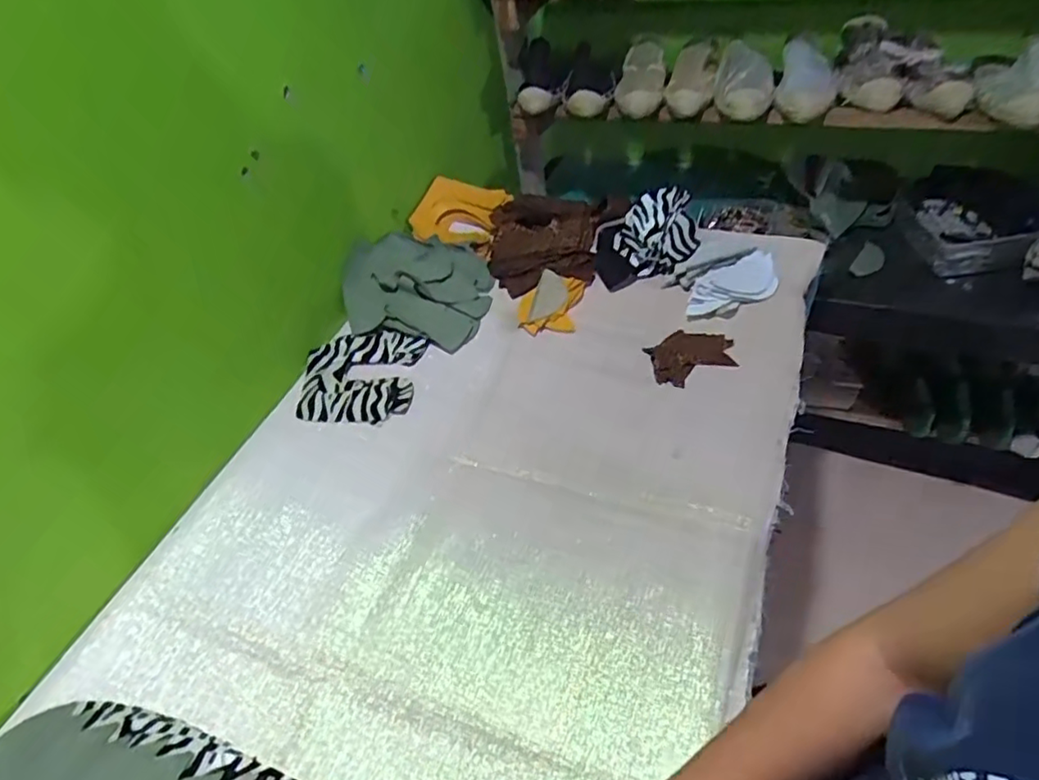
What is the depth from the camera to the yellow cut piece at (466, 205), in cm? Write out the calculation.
Opposite edges: (421, 199), (511, 199)
Actual size across the view ≈ 14.9 cm
Apparent size = 511 − 421 = 90 px
Focal length ≈ 620 px
Distance = focal length × actual size ÷ apparent size = 620 × 14.9 ÷ 90 = 102.6 cm
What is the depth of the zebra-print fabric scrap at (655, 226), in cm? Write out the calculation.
Opposite edges: (662, 186), (662, 274)
Actual size across the view ≈ 13.0 cm
Apparent size = 274 − 186 = 88 px
Distance = focal length × actual size ÷ apparent size = 620 × 13.0 ÷ 88 = 91.6 cm
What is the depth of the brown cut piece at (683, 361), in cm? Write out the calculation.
Opposite edges: (653, 370), (732, 339)
Actual size across the view ≈ 10.8 cm
Apparent size = √((732 − 653)² + (370 − 339)²) = 85 px
Distance = focal length × actual size ÷ apparent size = 620 × 10.8 ÷ 85 = 78.8 cm
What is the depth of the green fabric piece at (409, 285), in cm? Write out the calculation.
Opposite edges: (344, 276), (490, 306)
Actual size across the view ≈ 21.4 cm
Apparent size = √((490 − 344)² + (306 − 276)²) = 149 px
Distance = focal length × actual size ÷ apparent size = 620 × 21.4 ÷ 149 = 89.0 cm
